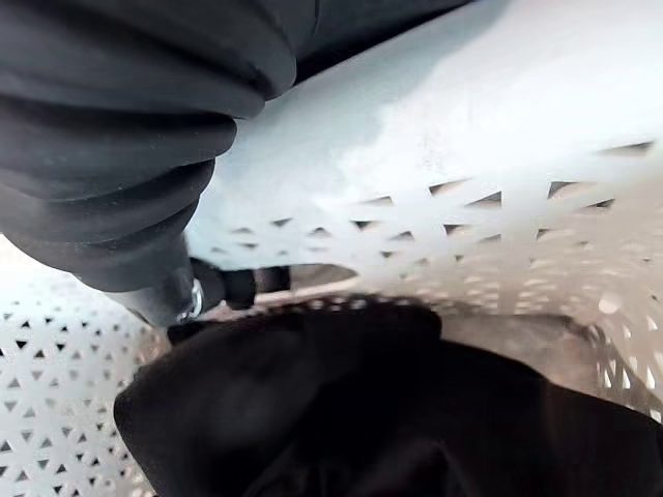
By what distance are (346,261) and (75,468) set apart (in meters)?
0.180

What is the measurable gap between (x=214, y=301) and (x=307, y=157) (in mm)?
82

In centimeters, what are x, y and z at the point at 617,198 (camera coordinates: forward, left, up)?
(7.2, -6.9, 1.5)

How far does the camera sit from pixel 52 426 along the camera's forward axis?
0.157m

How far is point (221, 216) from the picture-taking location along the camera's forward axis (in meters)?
0.091

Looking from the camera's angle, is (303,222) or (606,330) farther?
(606,330)

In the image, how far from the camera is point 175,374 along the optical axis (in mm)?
132

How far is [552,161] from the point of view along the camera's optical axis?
0.064 metres

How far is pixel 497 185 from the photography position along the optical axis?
0.070m

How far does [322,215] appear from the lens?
0.084 metres

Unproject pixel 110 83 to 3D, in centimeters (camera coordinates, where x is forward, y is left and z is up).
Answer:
(3.6, 2.5, 2.1)

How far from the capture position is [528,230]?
3.42 inches

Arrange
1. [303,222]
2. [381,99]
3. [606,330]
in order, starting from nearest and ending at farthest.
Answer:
[381,99]
[303,222]
[606,330]

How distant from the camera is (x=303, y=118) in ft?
0.211

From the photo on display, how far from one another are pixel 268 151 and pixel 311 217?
21 mm

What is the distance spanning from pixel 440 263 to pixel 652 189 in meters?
0.055

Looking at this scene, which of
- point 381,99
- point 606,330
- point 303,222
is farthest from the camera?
point 606,330

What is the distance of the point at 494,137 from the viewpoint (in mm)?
60

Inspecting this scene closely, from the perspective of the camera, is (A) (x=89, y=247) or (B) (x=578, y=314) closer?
(A) (x=89, y=247)

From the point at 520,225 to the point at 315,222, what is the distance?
0.182 ft

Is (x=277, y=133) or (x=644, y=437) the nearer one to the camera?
(x=277, y=133)

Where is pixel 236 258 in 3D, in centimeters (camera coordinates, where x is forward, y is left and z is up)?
(11.5, 3.2, 0.1)
